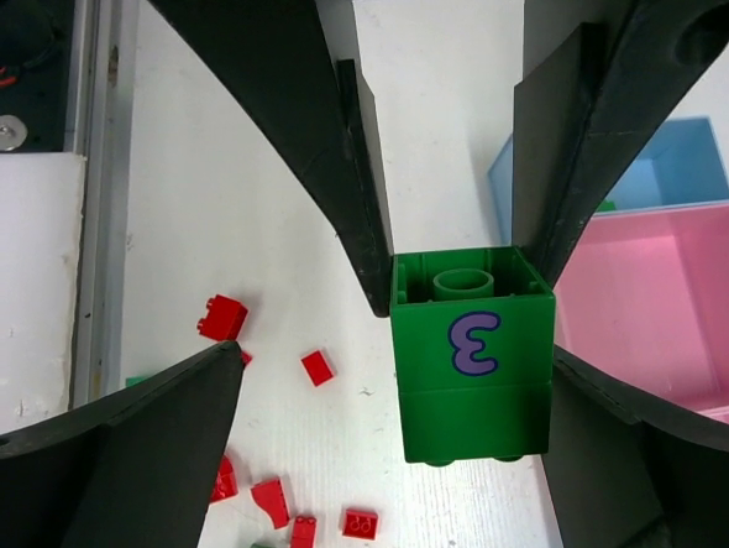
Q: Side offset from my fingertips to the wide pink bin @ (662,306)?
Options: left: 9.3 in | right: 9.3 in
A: right: 9.3 in
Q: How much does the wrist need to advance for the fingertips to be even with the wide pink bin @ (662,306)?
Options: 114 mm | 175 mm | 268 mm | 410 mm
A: 175 mm
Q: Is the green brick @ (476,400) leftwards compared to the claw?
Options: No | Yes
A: No
